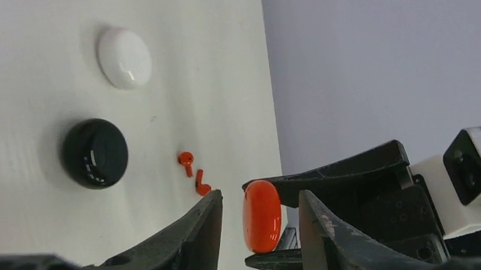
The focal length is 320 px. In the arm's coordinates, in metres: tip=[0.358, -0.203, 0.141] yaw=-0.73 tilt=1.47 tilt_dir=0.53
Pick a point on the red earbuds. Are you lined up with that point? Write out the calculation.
Red earbuds: pixel (187, 159)
Spot straight below the gripper: (42, 212)
Gap right in the image ≈ 0.143 m
Gap up in the image ≈ 0.082 m
Image right, in the arm's axes = (cos(yaw), sin(yaw)) = (cos(-0.73), sin(-0.73)) = (0.745, -0.667)
Image up, in the arm's axes = (-sin(yaw), cos(yaw)) = (0.667, 0.745)
Move = gap right × image right + gap up × image up = 0.143 × (0.745, -0.667) + 0.082 × (0.667, 0.745) = (0.161, -0.034) m
Goal = tip + move = (0.358, -0.203) + (0.161, -0.034) = (0.519, -0.237) m
Length of the move = √(0.161² + (-0.034)²) = 0.165 m
Lined up (within 0.02 m)? 0.165 ≥ 0.02, so no
